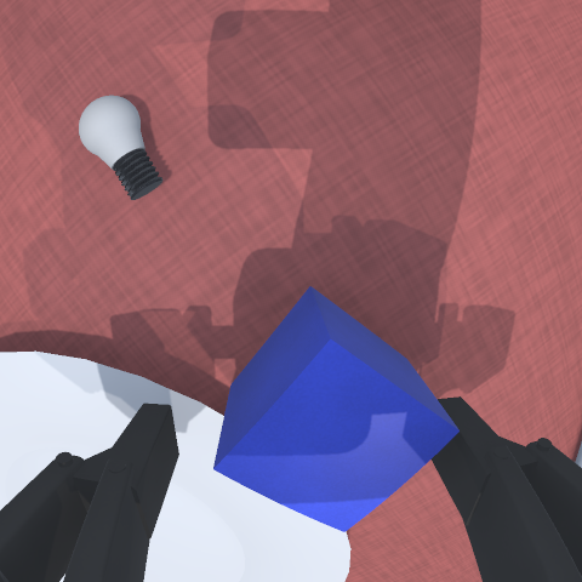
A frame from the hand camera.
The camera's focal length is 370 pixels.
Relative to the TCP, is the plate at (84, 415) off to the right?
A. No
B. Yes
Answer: A.
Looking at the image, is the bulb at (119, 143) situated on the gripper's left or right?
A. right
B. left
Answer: B.
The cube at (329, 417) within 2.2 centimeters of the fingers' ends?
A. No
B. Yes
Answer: A.
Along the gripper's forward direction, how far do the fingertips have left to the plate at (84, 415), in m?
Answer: 0.012 meters
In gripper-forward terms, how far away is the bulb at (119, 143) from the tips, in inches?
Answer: 0.3 inches
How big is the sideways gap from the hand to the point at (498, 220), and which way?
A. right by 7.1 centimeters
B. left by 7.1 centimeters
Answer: A.
